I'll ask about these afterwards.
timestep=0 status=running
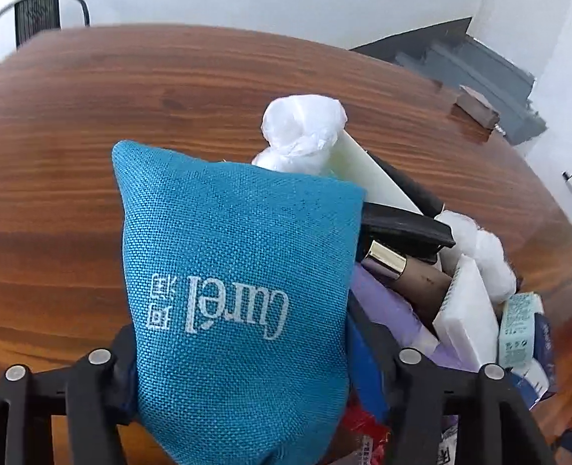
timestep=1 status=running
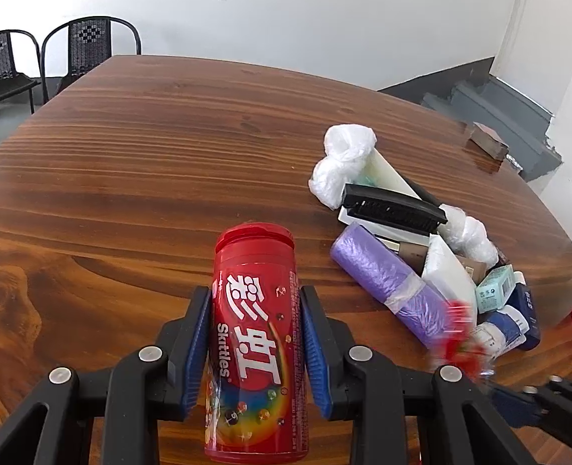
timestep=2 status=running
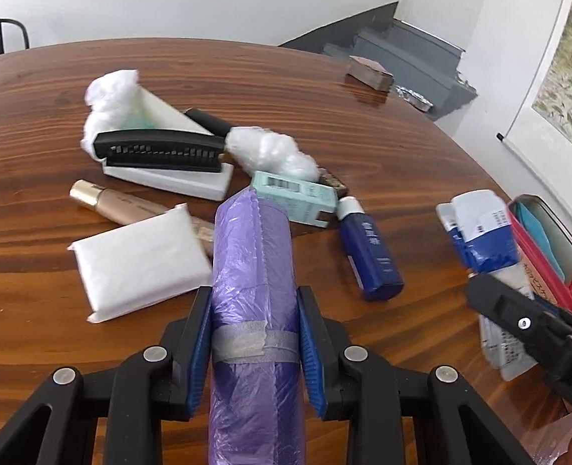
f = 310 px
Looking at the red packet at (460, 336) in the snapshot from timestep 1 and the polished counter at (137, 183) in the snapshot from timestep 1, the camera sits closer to the red packet.
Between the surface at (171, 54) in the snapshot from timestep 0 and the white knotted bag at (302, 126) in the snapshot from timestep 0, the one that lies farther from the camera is the surface at (171, 54) in the snapshot from timestep 0.
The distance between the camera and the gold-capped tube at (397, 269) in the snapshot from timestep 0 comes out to 0.134 metres.
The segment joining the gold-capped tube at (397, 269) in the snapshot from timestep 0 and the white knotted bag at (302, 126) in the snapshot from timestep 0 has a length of 0.091 metres.
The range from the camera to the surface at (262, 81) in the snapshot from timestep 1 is 0.543 metres.
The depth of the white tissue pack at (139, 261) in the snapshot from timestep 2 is 0.161 metres.
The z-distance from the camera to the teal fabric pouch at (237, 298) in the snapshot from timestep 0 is 0.084 metres.
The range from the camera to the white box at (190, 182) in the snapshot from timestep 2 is 0.224 metres.
